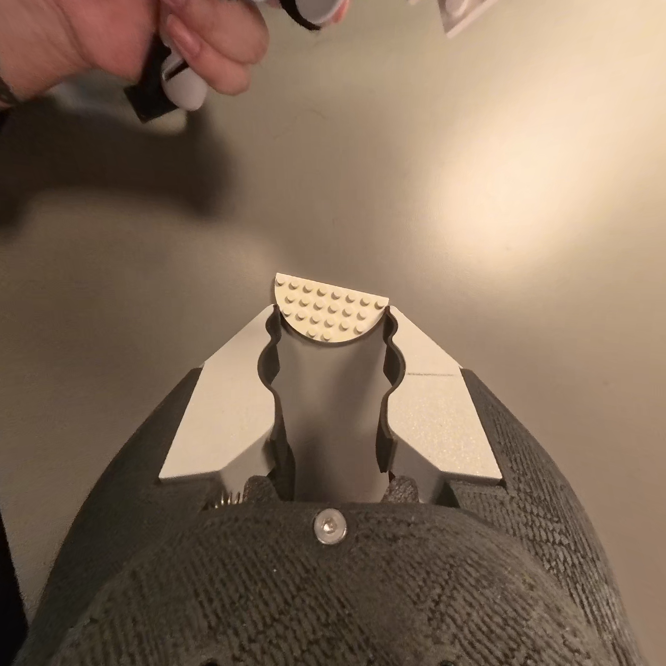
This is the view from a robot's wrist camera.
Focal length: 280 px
Checking pixel x=611, y=95 against the half-round plate @ x=324, y=313, the farther from the camera turns out to be pixel x=611, y=95.
Looking at pixel x=638, y=24 and pixel x=630, y=470, what sits nearer the lens is pixel x=630, y=470.
Taking depth into account, the half-round plate @ x=324, y=313 and pixel x=611, y=95 are 241 mm apart.
Straight-line distance, pixel x=59, y=292 to pixel x=638, y=24: 418 mm.
The distance between the lens and pixel x=364, y=15 is 196 mm.
The distance between the camera and pixel x=407, y=395 comes out to 82 mm.
The depth of pixel x=355, y=284 is 159 mm.
From the lens, pixel x=59, y=292 is about 156 mm away.
